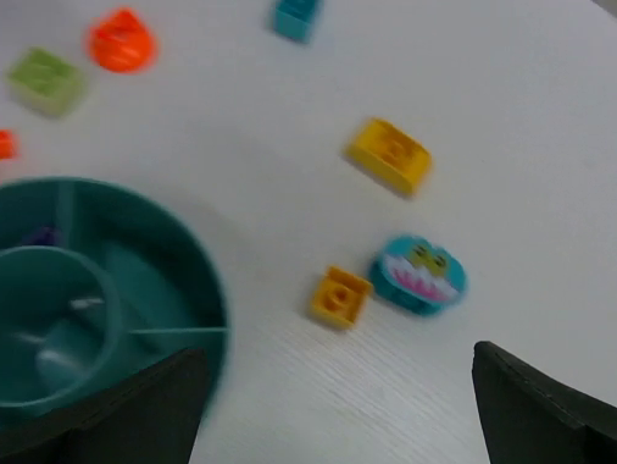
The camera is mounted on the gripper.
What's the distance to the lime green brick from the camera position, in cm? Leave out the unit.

31.0

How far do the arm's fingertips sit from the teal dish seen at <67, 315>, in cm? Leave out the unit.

17.5

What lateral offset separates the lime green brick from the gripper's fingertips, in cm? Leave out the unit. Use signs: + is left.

19.6

